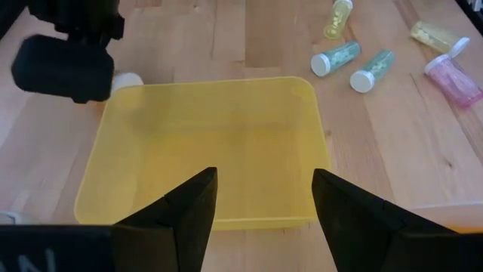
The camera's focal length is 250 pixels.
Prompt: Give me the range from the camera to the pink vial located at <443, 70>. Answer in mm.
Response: 282 millimeters

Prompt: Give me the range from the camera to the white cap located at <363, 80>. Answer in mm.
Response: 283 millimeters

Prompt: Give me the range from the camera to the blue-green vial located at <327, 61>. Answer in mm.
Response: 293 millimeters

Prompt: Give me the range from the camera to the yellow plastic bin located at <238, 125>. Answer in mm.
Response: 275 millimeters

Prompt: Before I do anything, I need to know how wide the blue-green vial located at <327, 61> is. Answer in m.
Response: 0.023 meters

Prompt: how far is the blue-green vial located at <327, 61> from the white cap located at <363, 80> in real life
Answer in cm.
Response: 4.7 centimeters

